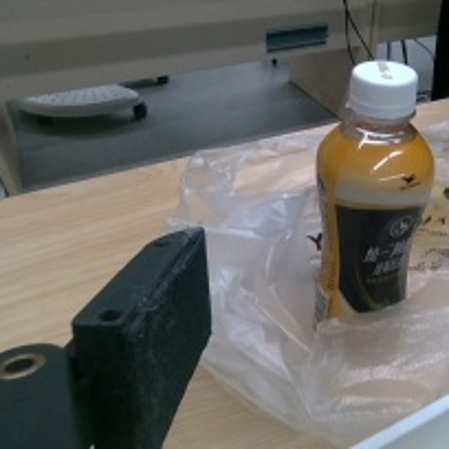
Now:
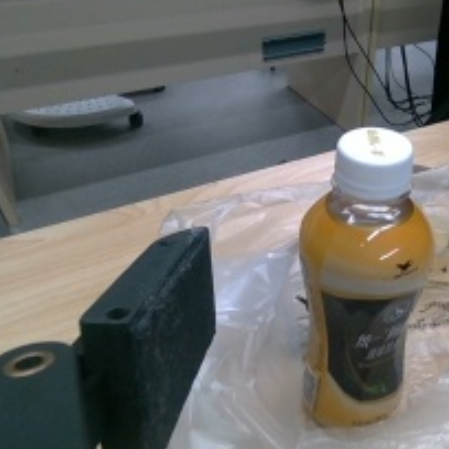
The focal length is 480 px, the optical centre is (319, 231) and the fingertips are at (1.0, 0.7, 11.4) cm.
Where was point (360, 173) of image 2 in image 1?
[372, 93]
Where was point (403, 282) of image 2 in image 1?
[408, 195]
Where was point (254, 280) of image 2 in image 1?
[271, 213]
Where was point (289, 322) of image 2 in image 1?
[301, 258]
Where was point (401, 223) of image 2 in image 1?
[406, 143]
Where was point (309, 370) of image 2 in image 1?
[320, 291]
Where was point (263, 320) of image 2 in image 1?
[282, 238]
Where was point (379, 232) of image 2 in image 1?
[387, 149]
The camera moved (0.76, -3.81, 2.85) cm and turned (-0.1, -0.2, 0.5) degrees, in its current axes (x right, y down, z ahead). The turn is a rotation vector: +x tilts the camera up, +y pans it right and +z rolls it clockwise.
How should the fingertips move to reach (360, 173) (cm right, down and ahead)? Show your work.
In image 1: (372, 93)
Lens distortion: small
With the camera's turn undone = (372, 93) rotated by (0.1, 0.2, -0.5) degrees = (373, 92)
Shift in y = 92 − 173 = -81 px
Pixels from centre = 92 − 231 = -139 px
Depth = (focal length × move down − pixels from centre × move ahead) / shift = (480 × (-3.81) − (-139) × 2.85) / (-81) = (-1828.8 − (-396.15)) / (-81) = -1432.65 / (-81) = 17.7 cm
Right of the camera = (x − centre x) × depth / focal length = (360 − 319) × 17.7 / 480 = 1.5 cm
Down from the camera = (y − centre y) × depth / focal length = (173 − 231) × 17.7 / 480 = -2.1 cm
From the fingertips = (right, down, depth) − fingertips = (1.5, -2.1, 17.7) − (1.0, 0.7, 11.4) = (0.5, -2.8, 6.3) cm
If I closed now, would that point be between the fingertips? no
